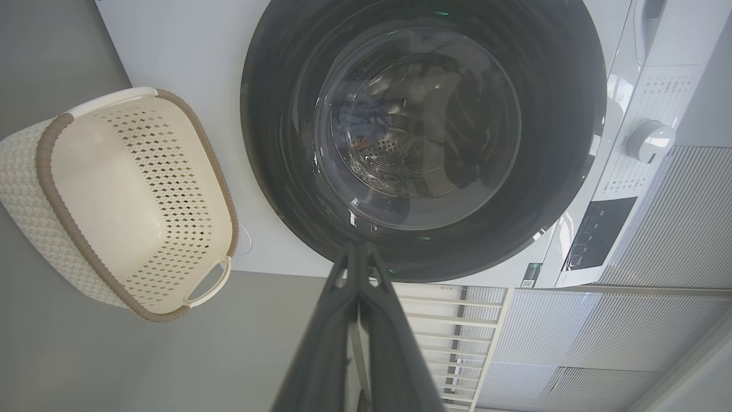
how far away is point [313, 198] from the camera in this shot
About 0.433 metres.
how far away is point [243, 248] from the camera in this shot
About 0.575 metres.
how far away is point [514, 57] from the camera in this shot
About 0.324 metres.
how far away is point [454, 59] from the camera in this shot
About 0.356 metres.
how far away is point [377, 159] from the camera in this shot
About 0.442 metres.
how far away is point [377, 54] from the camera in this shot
About 0.367 metres.
